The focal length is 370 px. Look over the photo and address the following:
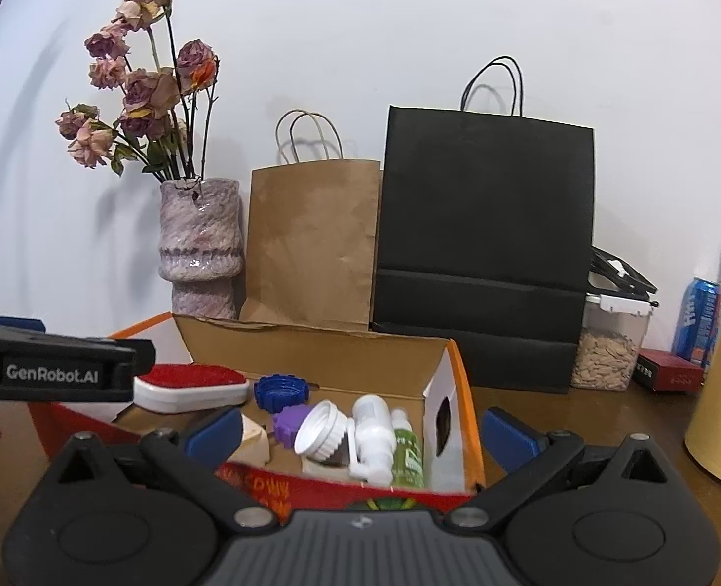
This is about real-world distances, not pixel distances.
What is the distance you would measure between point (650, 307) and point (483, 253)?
23.1 cm

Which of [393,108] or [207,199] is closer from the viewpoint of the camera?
[393,108]

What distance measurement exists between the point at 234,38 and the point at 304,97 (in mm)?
211

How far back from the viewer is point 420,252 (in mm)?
413

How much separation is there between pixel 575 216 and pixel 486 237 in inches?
4.31

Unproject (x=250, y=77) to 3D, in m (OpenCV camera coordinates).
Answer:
(-0.186, -0.372, 0.531)

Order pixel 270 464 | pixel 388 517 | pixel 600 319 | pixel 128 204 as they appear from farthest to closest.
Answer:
pixel 128 204 > pixel 600 319 > pixel 270 464 > pixel 388 517

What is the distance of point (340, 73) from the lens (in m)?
0.50

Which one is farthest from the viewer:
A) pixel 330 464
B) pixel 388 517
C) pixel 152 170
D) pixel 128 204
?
pixel 128 204

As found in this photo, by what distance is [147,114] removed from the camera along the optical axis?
366mm

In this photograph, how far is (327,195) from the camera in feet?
1.56

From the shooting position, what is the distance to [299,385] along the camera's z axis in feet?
1.13

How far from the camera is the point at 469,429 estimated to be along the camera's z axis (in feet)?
0.63

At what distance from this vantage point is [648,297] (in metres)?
0.36

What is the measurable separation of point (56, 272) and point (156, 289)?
421 mm

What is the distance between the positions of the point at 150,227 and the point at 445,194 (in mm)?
557

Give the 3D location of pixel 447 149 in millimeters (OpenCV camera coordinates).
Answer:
(98, -165, 391)

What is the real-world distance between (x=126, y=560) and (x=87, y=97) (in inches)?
39.88

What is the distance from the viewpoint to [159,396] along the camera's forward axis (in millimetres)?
238

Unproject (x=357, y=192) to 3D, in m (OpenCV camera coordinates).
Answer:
(-0.004, -0.132, 0.468)

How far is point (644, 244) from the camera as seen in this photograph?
43.8 cm

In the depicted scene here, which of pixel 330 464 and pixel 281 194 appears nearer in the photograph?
pixel 330 464

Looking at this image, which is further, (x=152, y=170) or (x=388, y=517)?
(x=152, y=170)
